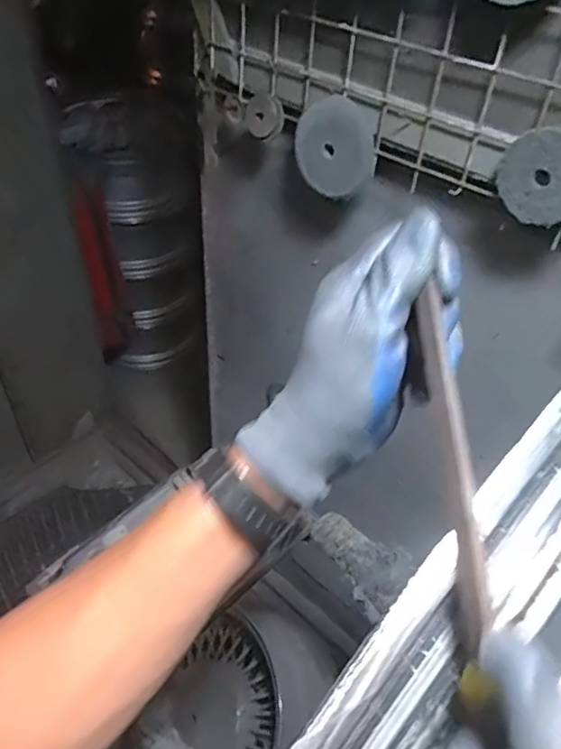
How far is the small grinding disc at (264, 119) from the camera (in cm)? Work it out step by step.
Endpoints: (262, 91), (262, 140)
Actual size: about 6.0 cm
Size in the image = 140 - 91 = 49 px
Focal length: about 590 px
Distance from the camera = focal length * actual size / size in the image = 590 * 6.0 / 49 = 72.2 cm
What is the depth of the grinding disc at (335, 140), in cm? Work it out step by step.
Endpoints: (335, 94), (335, 200)
Actual size: about 12.2 cm
Size in the image = 200 - 94 = 106 px
Distance from the camera = focal length * actual size / size in the image = 590 * 12.2 / 106 = 67.9 cm
